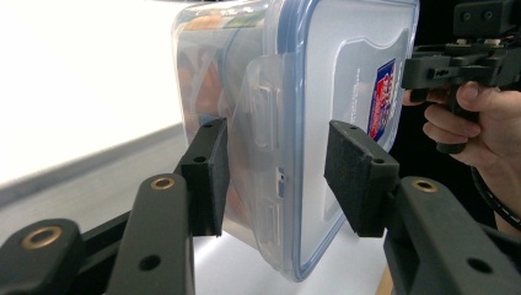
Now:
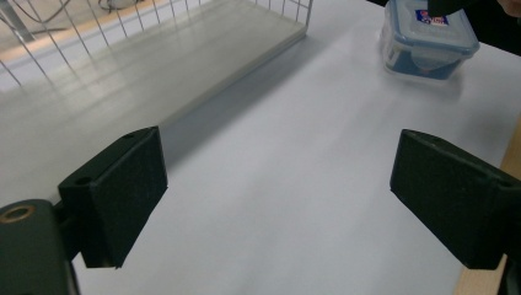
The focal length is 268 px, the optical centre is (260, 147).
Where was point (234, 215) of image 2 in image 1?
out of view
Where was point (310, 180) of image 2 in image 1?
out of view
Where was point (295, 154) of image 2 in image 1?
[252, 274]
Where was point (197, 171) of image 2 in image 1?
hidden
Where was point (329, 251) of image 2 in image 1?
out of view
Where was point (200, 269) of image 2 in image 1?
out of view
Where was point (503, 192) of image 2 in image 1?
on the gripper
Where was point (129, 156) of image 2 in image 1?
on the gripper
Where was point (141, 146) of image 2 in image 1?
on the gripper
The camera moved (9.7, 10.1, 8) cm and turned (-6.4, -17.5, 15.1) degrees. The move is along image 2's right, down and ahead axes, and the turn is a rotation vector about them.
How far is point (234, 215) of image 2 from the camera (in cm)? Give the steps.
Match in image 1: out of view, so can't triangulate
Depth ≈ 21.7 cm
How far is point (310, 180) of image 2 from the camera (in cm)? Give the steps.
Match in image 1: out of view, so can't triangulate
Depth ≈ 24.0 cm
